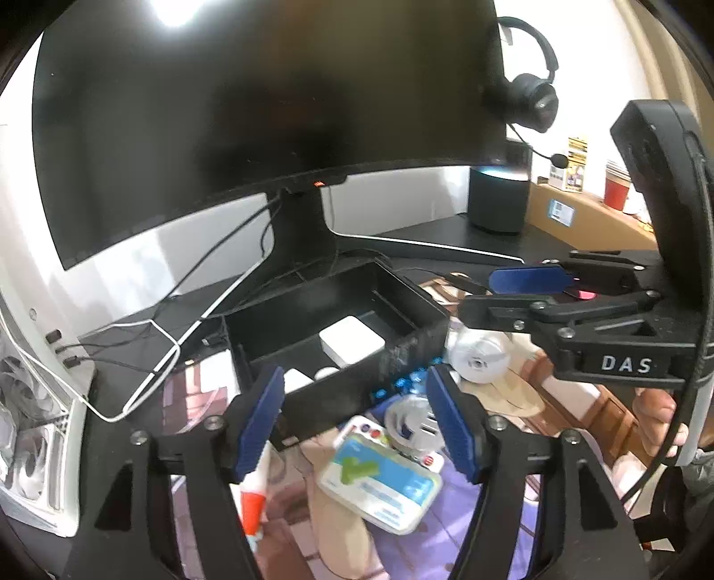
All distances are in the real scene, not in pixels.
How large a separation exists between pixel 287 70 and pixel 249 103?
0.160 ft

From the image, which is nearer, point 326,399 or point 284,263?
point 326,399

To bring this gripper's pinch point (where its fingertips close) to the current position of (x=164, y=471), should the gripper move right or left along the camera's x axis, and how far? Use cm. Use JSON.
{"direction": "left", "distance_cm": 5.6}

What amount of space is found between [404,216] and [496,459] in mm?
726

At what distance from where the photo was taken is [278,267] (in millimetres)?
440

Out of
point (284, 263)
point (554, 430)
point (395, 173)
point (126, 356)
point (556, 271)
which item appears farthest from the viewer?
point (395, 173)

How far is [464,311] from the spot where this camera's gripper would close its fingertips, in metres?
0.066

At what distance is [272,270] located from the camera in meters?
0.434

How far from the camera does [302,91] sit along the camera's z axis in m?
0.203

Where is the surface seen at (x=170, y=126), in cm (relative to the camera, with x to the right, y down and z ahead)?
(-16.5, -15.2, 16.7)

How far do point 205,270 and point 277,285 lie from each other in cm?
28.0

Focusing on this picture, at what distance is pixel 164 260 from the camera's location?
1.678 ft

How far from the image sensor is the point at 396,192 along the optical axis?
67.3cm

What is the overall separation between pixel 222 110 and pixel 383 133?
0.170m

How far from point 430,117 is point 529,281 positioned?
0.235 m

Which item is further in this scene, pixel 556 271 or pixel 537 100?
pixel 537 100

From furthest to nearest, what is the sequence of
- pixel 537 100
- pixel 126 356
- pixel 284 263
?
1. pixel 284 263
2. pixel 126 356
3. pixel 537 100

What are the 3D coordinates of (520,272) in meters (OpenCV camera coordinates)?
(0.109, -0.016, 0.156)

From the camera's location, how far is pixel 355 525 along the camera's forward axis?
14.7 centimetres

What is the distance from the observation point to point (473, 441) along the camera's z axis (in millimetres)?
65

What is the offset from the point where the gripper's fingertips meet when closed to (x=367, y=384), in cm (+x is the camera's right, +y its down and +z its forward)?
(1.0, 3.5, 7.7)

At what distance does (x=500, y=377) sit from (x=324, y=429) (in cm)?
18.0

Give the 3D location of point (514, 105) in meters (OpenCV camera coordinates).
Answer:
(0.239, -0.285, 0.282)

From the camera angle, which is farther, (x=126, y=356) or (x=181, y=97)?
(x=126, y=356)

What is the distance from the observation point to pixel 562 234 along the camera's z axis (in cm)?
48.4

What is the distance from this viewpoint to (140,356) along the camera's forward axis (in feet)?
0.978

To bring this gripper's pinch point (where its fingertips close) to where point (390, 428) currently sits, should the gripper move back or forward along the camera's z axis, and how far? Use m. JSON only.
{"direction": "forward", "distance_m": 0.060}
